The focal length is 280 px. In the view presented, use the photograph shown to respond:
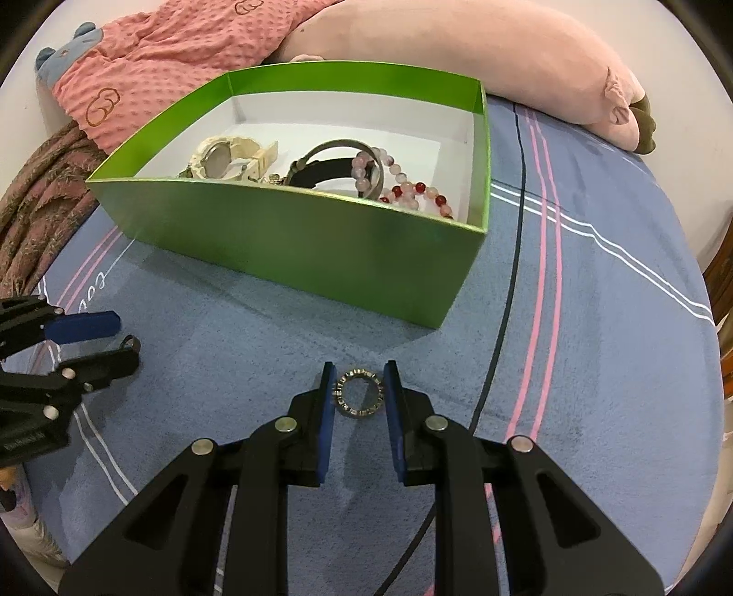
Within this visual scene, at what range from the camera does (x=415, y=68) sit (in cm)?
18.2

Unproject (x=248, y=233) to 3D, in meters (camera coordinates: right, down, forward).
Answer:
(-0.053, -0.031, 0.121)

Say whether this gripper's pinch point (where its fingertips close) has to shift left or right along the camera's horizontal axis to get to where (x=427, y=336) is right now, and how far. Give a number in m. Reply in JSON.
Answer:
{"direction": "right", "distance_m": 0.033}

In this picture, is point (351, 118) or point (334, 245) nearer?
point (334, 245)

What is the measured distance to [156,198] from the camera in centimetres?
11.8

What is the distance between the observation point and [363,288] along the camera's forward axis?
13.0cm

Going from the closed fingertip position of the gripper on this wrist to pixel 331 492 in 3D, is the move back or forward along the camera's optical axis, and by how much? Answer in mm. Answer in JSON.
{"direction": "back", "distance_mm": 25}

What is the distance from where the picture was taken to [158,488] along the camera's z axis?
1.69 inches

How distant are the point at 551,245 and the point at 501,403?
0.126m

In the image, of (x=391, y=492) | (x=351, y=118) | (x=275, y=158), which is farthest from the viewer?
(x=351, y=118)

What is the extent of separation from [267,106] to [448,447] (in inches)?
13.49

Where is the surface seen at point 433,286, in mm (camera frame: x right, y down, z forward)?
(29, -5, 111)

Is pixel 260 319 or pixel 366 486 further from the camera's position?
pixel 260 319

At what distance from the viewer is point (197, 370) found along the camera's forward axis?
0.132m

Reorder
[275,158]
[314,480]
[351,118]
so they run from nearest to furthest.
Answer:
[314,480] → [275,158] → [351,118]

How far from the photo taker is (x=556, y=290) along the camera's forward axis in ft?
0.500

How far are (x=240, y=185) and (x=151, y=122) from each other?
0.201m

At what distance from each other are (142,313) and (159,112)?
0.297m

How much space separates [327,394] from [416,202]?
14.4cm

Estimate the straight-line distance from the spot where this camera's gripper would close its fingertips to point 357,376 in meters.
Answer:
0.004

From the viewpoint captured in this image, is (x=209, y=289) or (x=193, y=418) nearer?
(x=193, y=418)

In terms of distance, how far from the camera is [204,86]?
0.200m

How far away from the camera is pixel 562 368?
127 millimetres

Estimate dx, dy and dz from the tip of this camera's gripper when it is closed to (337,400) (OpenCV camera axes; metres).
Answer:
(-0.012, 0.010, -0.005)

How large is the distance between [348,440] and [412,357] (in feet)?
0.167

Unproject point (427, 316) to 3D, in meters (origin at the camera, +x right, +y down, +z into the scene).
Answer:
(0.031, 0.008, 0.132)

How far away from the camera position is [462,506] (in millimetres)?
47
